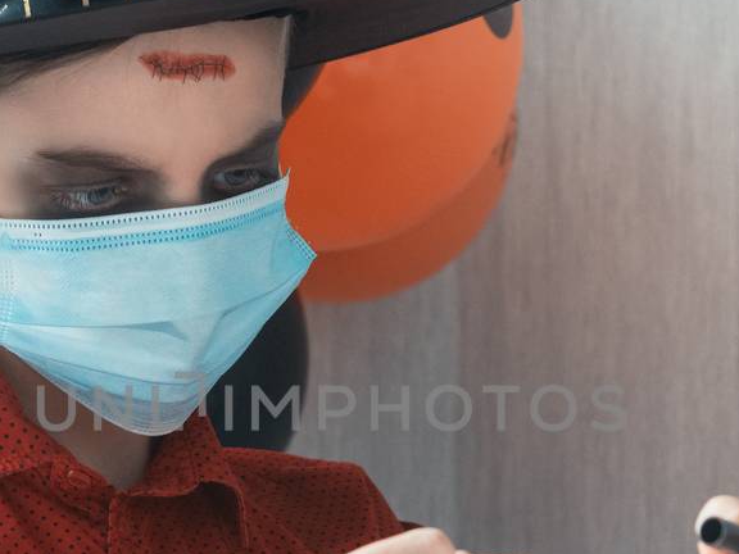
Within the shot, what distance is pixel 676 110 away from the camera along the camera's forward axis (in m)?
1.87

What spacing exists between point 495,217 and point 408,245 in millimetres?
332

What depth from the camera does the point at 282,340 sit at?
5.29 feet

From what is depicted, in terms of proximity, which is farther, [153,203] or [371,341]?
[371,341]

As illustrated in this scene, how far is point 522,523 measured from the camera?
207cm

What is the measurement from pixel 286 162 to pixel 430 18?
0.87 feet

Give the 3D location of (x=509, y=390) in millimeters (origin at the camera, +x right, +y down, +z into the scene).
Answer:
(169, 137, 2106)

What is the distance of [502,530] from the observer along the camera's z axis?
211cm

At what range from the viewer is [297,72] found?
4.64 feet

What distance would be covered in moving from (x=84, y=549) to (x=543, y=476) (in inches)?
40.6

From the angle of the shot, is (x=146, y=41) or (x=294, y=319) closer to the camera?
(x=146, y=41)

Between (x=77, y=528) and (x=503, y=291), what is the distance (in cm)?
109

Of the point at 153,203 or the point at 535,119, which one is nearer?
the point at 153,203

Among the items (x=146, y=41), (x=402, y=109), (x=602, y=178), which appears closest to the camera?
(x=146, y=41)

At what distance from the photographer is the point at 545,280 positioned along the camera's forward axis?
2050mm

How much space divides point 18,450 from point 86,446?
0.12 metres

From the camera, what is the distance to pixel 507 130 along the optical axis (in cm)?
179

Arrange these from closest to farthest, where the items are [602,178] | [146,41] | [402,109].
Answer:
[146,41] → [402,109] → [602,178]

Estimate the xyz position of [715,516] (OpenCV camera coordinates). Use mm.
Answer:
(130, 90, 658)

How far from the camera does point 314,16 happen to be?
131 centimetres

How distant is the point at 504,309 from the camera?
2113mm

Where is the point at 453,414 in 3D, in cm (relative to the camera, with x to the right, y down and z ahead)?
(10, 17, 218)

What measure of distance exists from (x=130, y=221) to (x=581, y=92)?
1021 millimetres
